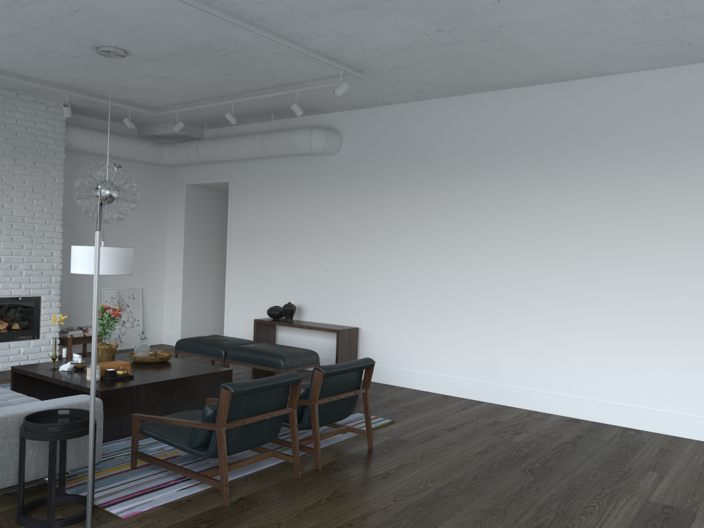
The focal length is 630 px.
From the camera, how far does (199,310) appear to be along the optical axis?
9707 millimetres

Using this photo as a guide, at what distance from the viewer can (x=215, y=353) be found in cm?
675

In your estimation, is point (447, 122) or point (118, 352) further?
point (118, 352)

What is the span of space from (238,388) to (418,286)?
3.68 meters

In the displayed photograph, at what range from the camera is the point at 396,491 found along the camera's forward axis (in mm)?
3928

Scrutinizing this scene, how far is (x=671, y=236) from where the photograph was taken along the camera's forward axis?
5.49 meters

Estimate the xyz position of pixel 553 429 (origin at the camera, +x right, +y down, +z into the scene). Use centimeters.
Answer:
(178, 146, 553)

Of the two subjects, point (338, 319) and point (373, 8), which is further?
point (338, 319)

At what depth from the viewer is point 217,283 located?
9.98 meters

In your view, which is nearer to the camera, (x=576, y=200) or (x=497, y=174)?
(x=576, y=200)

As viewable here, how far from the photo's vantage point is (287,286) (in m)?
8.16

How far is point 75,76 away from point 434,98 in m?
3.80

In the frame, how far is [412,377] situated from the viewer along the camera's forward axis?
7017 millimetres

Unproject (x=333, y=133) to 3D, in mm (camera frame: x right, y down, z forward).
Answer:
(-227, -1581, 7575)

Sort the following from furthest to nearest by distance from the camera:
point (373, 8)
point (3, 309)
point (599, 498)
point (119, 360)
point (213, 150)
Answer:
point (213, 150), point (3, 309), point (119, 360), point (373, 8), point (599, 498)

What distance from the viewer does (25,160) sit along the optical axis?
729 cm

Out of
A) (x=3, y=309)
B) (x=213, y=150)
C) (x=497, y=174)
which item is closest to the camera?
(x=497, y=174)

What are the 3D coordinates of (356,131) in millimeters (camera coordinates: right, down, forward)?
(55, -1596, 7527)

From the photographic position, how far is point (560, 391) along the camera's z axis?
6.05 m

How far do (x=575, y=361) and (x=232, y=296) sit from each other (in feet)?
15.5

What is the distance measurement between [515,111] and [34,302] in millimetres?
5892

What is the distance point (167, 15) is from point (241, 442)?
125 inches

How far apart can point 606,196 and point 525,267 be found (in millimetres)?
1021
